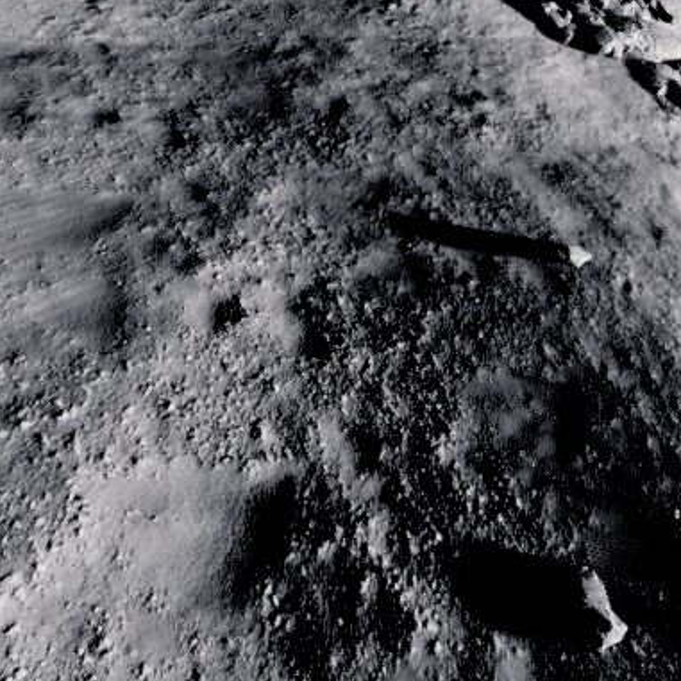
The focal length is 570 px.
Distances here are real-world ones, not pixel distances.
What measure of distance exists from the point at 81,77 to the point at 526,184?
24.6 ft

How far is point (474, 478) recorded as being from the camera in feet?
19.2

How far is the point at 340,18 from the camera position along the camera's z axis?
1257cm

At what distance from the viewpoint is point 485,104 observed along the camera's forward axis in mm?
12069

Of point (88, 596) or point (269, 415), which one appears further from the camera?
point (269, 415)

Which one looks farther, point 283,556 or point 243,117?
point 243,117

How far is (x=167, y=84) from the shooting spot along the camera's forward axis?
29.9 ft

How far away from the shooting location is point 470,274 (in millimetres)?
8205

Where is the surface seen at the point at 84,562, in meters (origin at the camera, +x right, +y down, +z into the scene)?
(-1.77, 1.53, 3.69)

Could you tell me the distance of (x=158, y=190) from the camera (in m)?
7.16

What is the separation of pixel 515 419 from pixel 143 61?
26.7 ft

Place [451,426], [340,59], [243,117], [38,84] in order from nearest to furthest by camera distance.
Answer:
[451,426]
[38,84]
[243,117]
[340,59]

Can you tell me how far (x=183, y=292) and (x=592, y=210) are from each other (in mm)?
7698

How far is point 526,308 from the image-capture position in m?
8.06

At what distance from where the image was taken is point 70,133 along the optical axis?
738 cm

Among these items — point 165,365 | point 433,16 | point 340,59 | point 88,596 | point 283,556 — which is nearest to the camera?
point 88,596

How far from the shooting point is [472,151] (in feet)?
35.0

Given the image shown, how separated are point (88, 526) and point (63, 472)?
48 centimetres

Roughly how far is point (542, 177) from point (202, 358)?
25.9 ft

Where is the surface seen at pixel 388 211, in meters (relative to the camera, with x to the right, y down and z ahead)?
(0.64, -1.87, 8.61)

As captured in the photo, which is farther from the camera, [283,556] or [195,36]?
[195,36]

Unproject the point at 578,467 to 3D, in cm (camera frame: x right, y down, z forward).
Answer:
(245, 136, 648)

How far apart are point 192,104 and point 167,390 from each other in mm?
5870
